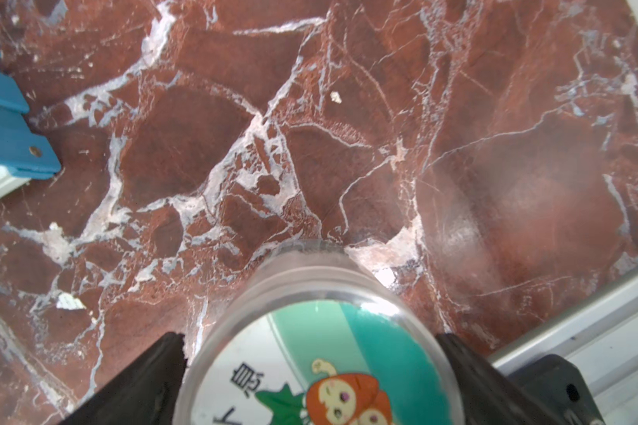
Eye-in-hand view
How far are the tips of the gripper jaws from the seed container at (318, 362)?
(A) 2.8 centimetres (B) 11.8 centimetres (C) 5.8 centimetres
(A)

